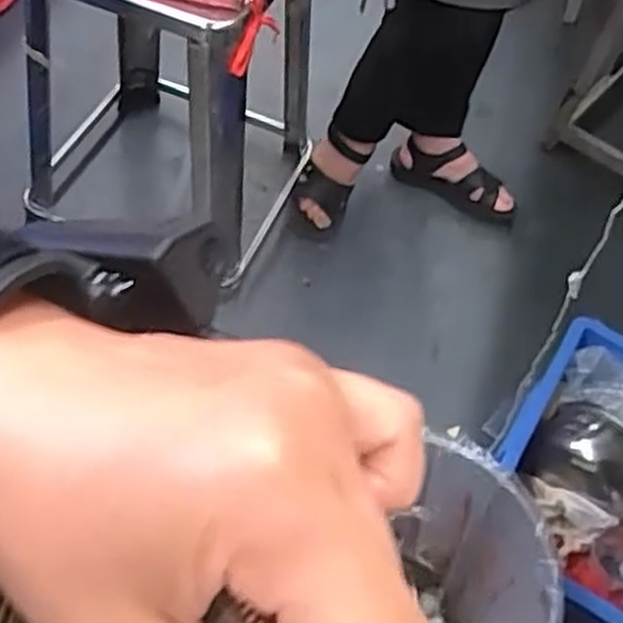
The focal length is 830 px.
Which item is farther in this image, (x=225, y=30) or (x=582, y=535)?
(x=582, y=535)

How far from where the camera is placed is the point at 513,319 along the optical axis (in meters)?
1.44

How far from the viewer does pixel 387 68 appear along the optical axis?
119.8 cm

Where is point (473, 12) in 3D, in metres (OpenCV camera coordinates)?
(0.192, -0.358, 0.970)

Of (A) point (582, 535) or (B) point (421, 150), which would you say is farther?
(B) point (421, 150)

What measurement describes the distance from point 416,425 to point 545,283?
49.37 inches

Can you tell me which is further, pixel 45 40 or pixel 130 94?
pixel 130 94

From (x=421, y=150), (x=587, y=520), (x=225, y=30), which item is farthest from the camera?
(x=421, y=150)

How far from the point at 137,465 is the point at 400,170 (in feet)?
4.50

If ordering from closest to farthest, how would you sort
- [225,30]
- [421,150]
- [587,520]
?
[225,30] < [587,520] < [421,150]

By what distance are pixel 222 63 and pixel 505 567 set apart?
652 mm

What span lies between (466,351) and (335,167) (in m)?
0.40

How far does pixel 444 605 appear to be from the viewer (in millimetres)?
1046

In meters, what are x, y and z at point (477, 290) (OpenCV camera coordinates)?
(0.287, -0.043, 1.476)

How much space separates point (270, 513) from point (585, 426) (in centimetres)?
97.9

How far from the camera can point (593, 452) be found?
1042 mm

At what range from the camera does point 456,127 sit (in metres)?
1.36

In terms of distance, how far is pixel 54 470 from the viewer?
0.17 meters

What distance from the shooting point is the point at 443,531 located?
39.07 inches

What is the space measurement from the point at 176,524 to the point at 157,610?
25mm

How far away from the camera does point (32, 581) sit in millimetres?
170

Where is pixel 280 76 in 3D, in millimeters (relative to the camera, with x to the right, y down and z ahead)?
(-56, -408, 1397)

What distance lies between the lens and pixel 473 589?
100.9 cm
